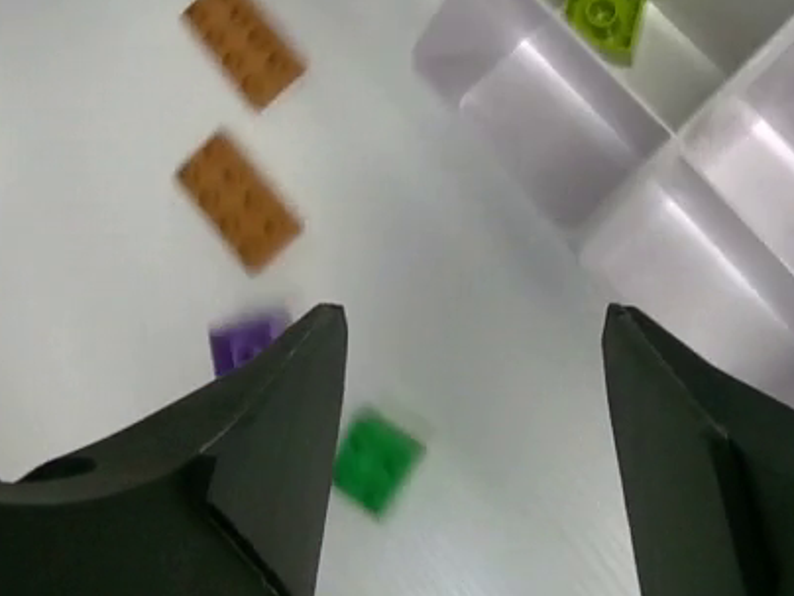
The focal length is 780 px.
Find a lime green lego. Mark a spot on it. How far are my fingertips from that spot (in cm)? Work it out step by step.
Where the fingertips would meet: pixel (473, 324), depth ≈ 14.9 cm
Lime green lego: pixel (606, 4), depth ≈ 32.2 cm
Forward = object depth - fingertip depth = 32.2 - 14.9 = 17.3 cm
Right of the fingertips ≈ 5.2 cm
Down from the fingertips ≈ -10.8 cm
Distance = sqrt(forward^2 + right^2 + down^2) = sqrt(17.3^2 + 5.2^2 + (-10.8)^2) = 21.0 cm
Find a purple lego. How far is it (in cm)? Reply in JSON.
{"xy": [234, 341], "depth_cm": 33.4}
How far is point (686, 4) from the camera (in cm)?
30.8
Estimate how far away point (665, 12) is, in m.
0.33
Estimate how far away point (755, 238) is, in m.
0.24
